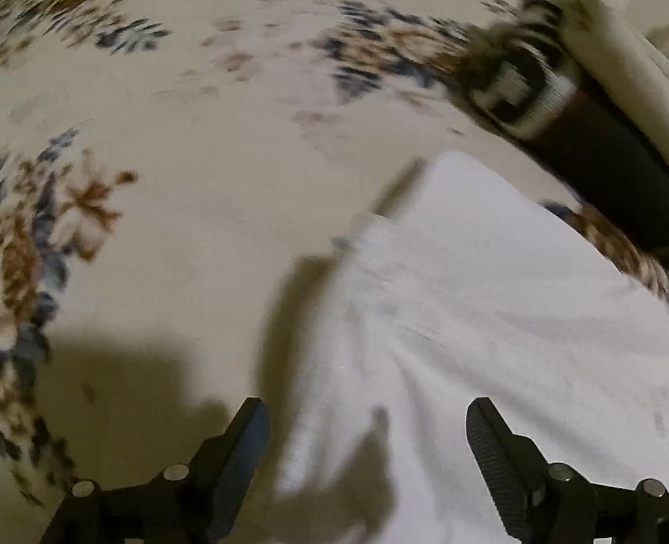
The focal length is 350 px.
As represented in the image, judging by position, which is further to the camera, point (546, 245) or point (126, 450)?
point (546, 245)

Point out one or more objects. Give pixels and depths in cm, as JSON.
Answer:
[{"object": "white garment", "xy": [505, 356], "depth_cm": 16.2}, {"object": "black roll", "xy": [630, 185], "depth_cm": 21.0}, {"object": "bedspread", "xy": [148, 276], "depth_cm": 15.9}]

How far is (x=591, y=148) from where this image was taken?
20.8 centimetres

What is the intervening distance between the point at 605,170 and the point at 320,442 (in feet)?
0.95

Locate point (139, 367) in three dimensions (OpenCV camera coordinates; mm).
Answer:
(-95, 43, 144)

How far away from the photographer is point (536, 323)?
0.574 feet

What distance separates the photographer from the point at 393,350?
153 mm

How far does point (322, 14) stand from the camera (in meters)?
0.26

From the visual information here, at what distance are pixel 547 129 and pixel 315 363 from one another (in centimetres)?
24.0

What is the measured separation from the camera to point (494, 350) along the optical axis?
161 millimetres

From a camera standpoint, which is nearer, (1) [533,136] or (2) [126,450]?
(2) [126,450]

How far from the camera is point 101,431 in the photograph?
12.8 cm

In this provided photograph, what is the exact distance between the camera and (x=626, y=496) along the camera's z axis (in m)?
0.05

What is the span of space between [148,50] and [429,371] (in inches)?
12.27

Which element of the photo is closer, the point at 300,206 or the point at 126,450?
the point at 126,450

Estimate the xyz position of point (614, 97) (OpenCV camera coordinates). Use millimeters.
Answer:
(209, -146, 178)

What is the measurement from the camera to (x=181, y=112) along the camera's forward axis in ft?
0.64

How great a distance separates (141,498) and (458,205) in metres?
0.20
